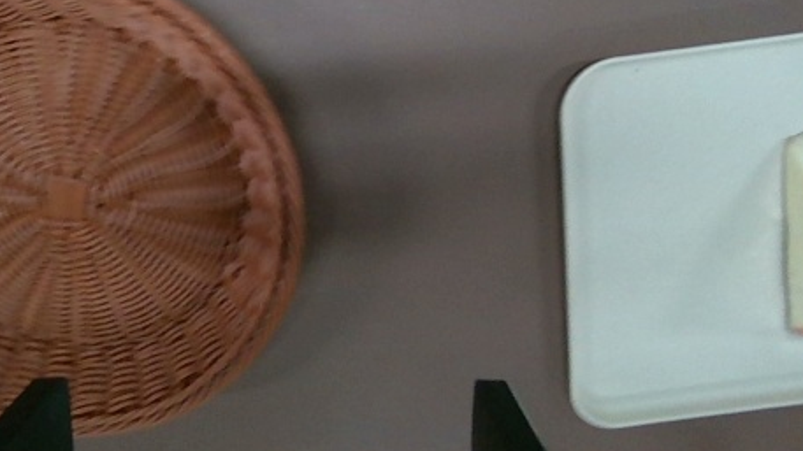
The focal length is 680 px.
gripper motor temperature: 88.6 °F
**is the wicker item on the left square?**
No, the wicker item on the left is round.

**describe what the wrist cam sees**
A round brown woven basket is on the left and a pale tray with rounded corners is on the right, both on a plain grey-brown surface. A pale object is partly visible at the right edge, on the tray. Two dark gripper tips show along the bottom edge.

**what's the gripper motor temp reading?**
The gripper motor temperature reads 88.6 °F.

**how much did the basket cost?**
The photo doesn't show what the basket cost, so I can't tell.

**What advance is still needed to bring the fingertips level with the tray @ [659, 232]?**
28.7 centimetres

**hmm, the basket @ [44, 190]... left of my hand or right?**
Left

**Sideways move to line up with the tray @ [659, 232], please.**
Right: 23.6 centimetres

